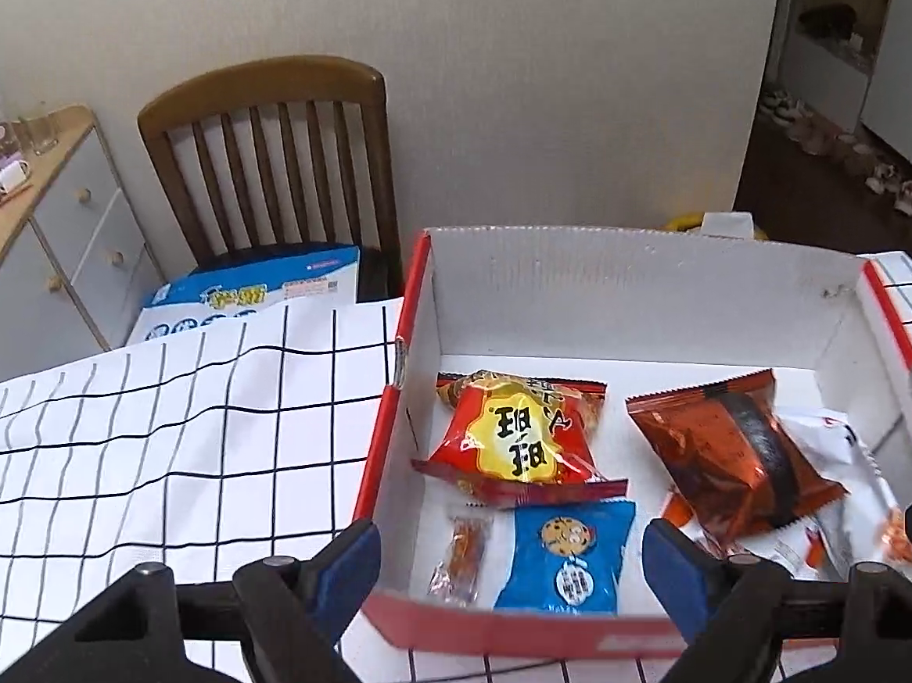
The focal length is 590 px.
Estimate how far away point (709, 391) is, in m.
0.295
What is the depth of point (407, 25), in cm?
82.0
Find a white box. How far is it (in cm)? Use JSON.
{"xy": [637, 312], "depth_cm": 36.2}
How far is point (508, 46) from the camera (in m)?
0.891
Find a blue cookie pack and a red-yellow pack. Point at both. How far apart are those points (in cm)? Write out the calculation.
Blue cookie pack: at (568, 548), depth ≈ 29.2 cm
Red-yellow pack: at (516, 438), depth ≈ 29.9 cm
Gap in the image plane ≈ 6.2 cm
Depth gap = 29.9 - 29.2 = 0.7 cm
Distance = √(gap in the image plane² + depth gap²) = √(6.2² + 0.7²) = 6.2 cm
